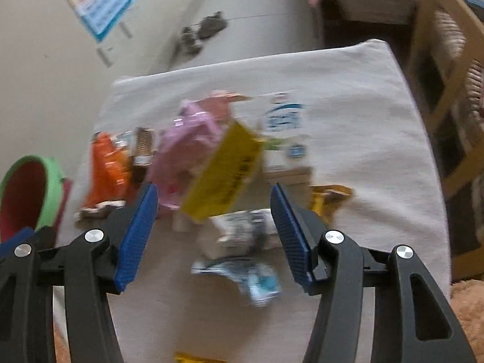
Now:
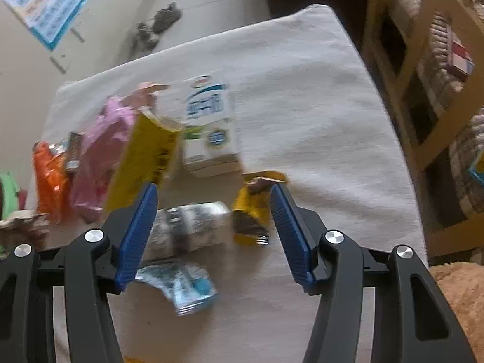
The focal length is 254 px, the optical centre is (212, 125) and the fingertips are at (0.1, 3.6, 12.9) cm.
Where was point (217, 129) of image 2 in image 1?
[296, 144]
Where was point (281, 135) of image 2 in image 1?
[344, 155]
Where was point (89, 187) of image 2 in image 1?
[163, 184]
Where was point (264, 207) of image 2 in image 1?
[331, 216]
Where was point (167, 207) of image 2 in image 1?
[249, 208]
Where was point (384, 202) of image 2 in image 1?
[422, 221]
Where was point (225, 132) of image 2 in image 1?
[304, 147]
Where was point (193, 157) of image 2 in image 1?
[274, 166]
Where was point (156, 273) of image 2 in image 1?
[231, 269]
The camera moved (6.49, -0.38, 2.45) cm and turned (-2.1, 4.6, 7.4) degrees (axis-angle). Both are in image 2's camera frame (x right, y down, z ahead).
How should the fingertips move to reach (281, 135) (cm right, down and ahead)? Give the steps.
Same point in image 1: (344, 155)
Lens distortion: too large to triangulate
Depth by eye ≈ 26.1 cm
Right of the camera ≈ 7.3 cm
Down from the camera ≈ 1.1 cm
Offset = (right, down, depth) − fingertips = (7.3, 1.1, 26.1) − (0.1, 3.6, 12.9) = (7.2, -2.5, 13.2) cm
Between the fingers? no
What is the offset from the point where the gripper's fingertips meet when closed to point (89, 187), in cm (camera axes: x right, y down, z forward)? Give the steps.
Same point in image 1: (163, 184)
Lens distortion: too large to triangulate
Depth by eye ≈ 24.4 cm
Right of the camera ≈ -13.2 cm
Down from the camera ≈ 6.7 cm
Offset = (right, down, depth) − fingertips = (-13.2, 6.7, 24.4) − (0.1, 3.6, 12.9) = (-13.3, 3.1, 11.5) cm
Between the fingers? no
